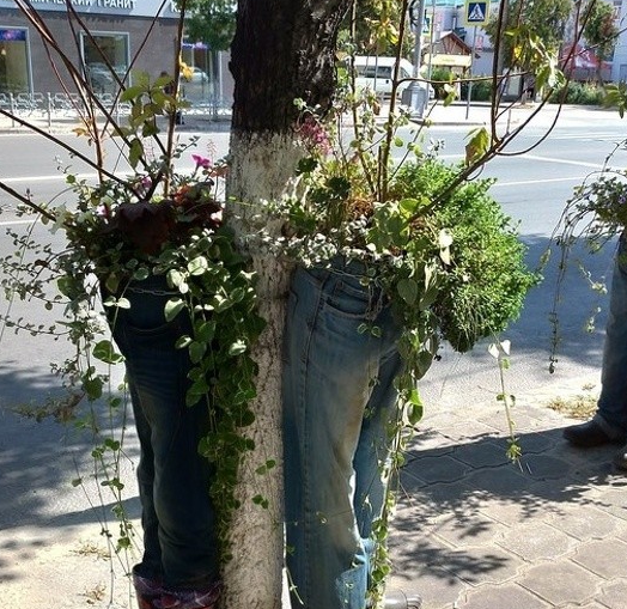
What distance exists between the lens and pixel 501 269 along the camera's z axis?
2554 millimetres

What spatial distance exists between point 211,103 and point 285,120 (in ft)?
83.4

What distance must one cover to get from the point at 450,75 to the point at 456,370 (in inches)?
145

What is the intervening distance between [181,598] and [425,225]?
1284 millimetres

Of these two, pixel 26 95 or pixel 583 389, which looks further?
pixel 26 95

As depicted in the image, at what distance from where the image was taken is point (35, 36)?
25989 millimetres

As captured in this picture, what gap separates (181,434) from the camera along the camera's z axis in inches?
94.1

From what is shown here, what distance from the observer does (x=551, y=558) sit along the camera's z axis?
3.44 metres

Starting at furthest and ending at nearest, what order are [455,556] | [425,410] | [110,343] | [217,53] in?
[217,53]
[425,410]
[455,556]
[110,343]

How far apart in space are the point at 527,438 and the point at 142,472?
2.67 metres

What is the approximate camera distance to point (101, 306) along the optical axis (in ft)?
8.18

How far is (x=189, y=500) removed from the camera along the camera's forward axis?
244 centimetres

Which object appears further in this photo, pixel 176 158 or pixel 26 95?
pixel 26 95

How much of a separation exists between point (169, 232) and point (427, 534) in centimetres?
200

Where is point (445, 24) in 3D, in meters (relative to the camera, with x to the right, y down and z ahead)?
(6.73, -14.29, 45.23)

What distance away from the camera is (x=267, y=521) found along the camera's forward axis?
2.61 metres

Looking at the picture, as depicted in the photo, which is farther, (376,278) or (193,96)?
(193,96)

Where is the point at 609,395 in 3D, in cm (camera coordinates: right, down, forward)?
(155, 48, 456)

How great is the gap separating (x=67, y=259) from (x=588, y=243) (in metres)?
2.81

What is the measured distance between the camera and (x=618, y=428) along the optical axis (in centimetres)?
453

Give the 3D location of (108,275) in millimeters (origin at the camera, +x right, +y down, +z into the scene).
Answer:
(-536, -75, 2239)

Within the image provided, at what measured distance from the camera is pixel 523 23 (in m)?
2.47

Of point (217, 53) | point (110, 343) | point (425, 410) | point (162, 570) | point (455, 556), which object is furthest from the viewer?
point (217, 53)
